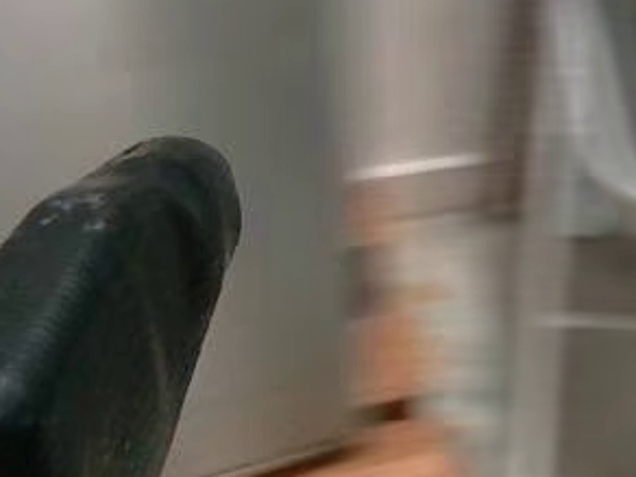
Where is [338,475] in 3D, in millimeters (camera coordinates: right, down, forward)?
(20, 207, 809)

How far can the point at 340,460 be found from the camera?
2.675 ft

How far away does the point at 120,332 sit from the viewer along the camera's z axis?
0.244ft

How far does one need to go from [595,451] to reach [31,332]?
0.978 meters

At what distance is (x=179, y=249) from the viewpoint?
8.7cm

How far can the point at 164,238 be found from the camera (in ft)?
0.273

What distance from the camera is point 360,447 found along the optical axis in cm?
81.7

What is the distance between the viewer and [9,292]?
70 mm

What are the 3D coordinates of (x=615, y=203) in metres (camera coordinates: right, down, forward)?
(0.232, -0.026, 0.673)

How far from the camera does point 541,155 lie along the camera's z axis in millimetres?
823

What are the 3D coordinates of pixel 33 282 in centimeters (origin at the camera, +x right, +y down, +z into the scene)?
(-2.1, 0.3, 7.0)

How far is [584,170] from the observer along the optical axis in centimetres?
69.7

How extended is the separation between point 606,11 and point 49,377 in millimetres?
868

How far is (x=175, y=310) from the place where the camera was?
88mm
